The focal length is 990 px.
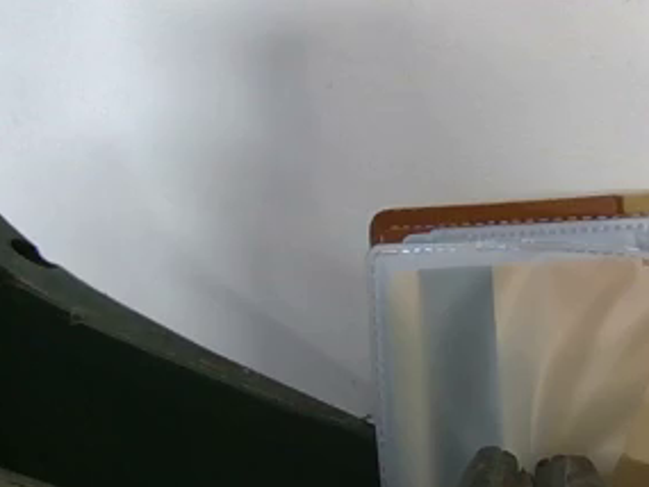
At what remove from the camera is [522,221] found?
0.163 m

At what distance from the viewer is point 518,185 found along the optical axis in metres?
0.177

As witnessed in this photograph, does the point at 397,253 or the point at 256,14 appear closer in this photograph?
the point at 397,253

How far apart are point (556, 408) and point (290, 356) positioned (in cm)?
9.7

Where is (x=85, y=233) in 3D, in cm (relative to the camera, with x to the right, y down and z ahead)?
(-6.9, -0.2, 31.9)

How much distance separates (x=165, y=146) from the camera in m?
0.278

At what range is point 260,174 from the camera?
242 millimetres

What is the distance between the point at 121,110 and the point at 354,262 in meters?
0.108

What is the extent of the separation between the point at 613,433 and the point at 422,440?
35mm

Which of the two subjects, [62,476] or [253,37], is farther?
[253,37]

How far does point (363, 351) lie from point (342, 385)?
1.1 cm

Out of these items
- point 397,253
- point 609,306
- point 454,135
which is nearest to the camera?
point 609,306

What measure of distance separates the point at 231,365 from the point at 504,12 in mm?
81

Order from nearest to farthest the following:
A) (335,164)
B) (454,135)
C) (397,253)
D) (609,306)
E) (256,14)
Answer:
(609,306), (397,253), (454,135), (335,164), (256,14)

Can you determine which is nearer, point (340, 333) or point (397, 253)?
point (397, 253)

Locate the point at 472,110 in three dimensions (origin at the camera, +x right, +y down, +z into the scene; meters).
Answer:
(0.028, -0.025, 0.186)

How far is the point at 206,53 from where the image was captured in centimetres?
25.9

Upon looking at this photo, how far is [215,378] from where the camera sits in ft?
0.600

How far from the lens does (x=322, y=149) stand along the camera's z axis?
0.733ft

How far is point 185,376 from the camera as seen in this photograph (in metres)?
0.183

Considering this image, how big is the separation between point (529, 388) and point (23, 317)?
9.1cm

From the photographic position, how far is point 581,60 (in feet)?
0.540

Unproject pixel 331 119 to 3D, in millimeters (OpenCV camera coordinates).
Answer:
(3, -26, 220)
